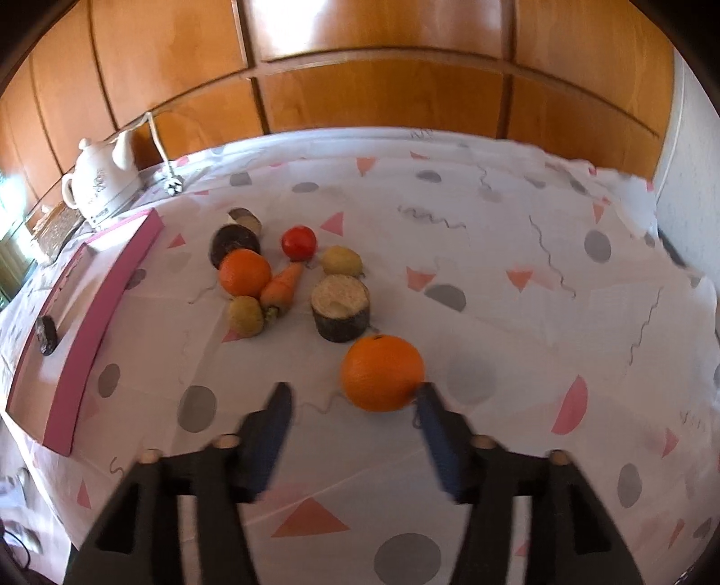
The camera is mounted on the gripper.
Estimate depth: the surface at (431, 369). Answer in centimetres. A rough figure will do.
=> about 15 cm
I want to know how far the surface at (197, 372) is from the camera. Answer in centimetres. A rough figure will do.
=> about 16 cm
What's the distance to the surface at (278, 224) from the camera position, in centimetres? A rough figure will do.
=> about 25 cm
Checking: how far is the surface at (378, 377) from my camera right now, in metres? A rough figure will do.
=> about 0.11 m
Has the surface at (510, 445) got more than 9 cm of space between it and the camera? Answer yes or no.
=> yes
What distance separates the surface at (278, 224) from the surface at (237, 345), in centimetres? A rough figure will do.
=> about 13 cm
